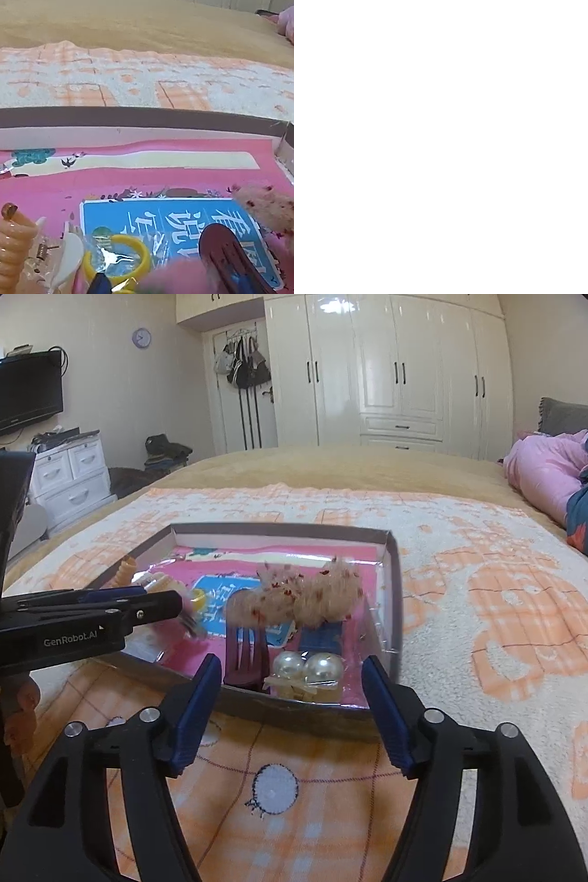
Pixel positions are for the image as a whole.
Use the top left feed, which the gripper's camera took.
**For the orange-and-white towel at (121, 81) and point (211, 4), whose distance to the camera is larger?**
Point (211, 4).

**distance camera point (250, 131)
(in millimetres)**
I'd say 299 mm.

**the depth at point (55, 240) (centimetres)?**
I'd estimate 14.4 cm.

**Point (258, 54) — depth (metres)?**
0.738 m from the camera.

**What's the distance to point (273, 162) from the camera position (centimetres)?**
Maybe 30.1 cm.

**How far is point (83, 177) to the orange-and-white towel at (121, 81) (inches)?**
My estimate is 7.7 in.

